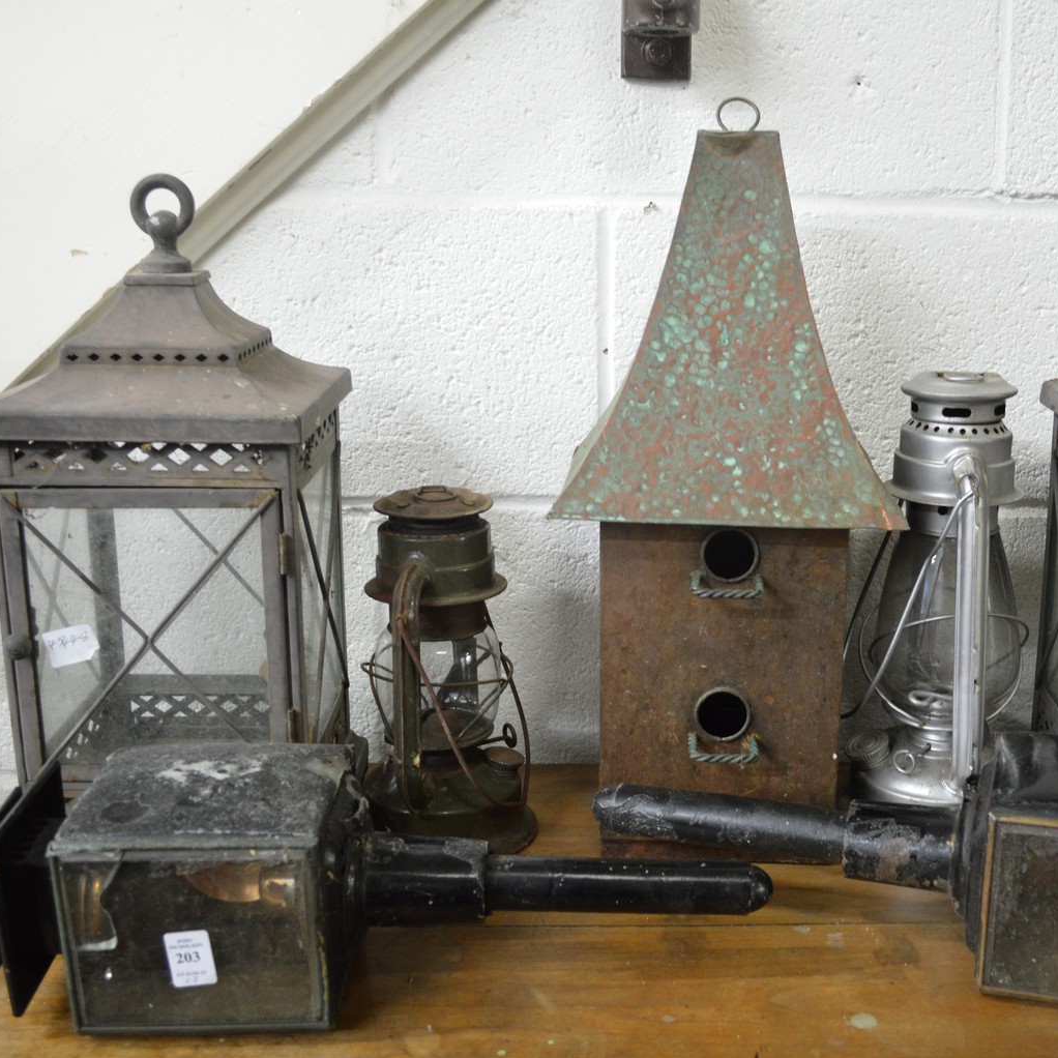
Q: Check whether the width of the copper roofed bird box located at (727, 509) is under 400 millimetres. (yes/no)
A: Yes
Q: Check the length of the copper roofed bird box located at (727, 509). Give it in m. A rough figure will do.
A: 0.46
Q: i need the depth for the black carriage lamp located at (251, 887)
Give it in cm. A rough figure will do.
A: 110
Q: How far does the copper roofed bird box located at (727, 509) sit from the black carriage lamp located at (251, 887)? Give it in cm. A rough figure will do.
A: 37
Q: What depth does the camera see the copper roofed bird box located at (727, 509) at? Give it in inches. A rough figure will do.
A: 48
